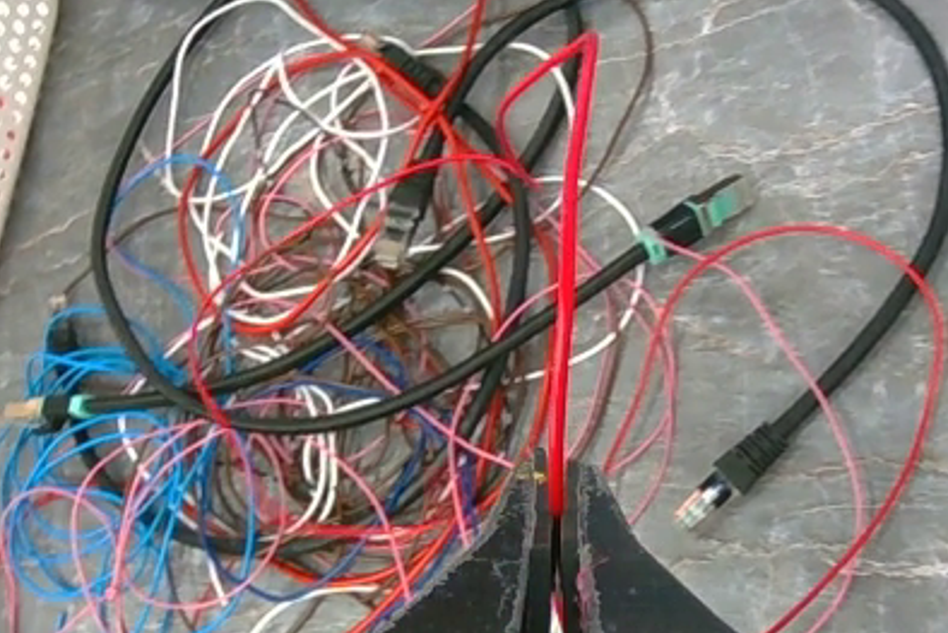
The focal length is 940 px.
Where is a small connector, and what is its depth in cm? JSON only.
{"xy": [739, 470], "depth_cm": 29.4}
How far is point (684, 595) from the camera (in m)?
0.09
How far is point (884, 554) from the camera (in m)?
0.28
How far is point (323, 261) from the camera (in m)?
0.38
